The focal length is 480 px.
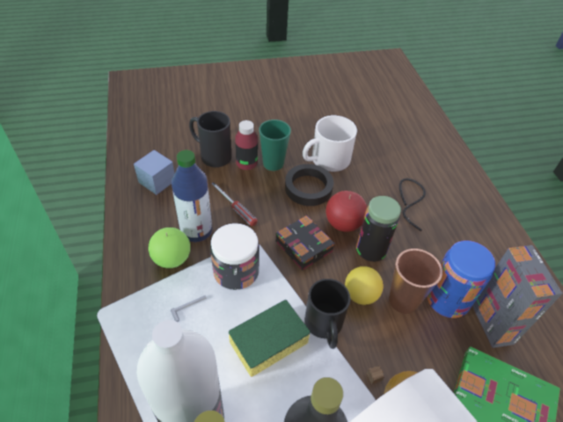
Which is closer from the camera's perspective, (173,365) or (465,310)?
(173,365)

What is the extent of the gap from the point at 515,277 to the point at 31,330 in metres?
1.289

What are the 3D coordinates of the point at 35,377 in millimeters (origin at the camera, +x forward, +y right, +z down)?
(1370, -705, 478)

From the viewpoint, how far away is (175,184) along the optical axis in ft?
2.735

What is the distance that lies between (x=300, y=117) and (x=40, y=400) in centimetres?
109.9

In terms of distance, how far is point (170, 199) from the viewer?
3.308ft

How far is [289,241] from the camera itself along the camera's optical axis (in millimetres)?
914

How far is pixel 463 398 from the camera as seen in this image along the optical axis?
29.04 inches

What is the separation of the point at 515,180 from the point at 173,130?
76.42 inches

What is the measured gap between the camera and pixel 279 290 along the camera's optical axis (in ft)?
2.871

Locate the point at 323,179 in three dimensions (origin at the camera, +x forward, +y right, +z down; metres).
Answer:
(1.054, 0.092, -0.069)

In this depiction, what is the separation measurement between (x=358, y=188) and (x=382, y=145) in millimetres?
162

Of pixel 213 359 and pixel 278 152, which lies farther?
pixel 278 152

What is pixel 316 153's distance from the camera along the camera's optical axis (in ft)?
3.523

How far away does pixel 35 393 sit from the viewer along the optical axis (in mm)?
1354

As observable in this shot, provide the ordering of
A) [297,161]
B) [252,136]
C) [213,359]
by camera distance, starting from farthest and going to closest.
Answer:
1. [297,161]
2. [252,136]
3. [213,359]

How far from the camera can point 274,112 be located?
1.214 m
